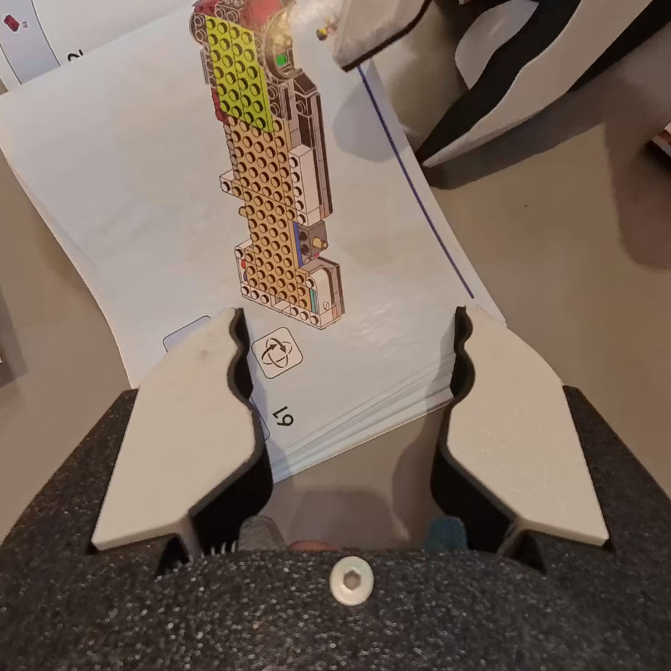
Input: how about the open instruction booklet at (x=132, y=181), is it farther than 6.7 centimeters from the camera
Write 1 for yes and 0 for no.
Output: 1
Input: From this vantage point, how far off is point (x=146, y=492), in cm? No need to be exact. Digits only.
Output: 7
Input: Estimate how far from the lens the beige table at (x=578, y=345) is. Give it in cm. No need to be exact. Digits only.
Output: 14
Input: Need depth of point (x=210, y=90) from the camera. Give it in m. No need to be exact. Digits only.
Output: 0.13
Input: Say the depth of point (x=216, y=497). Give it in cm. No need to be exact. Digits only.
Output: 7
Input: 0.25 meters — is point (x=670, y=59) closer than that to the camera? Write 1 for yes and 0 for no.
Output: 1
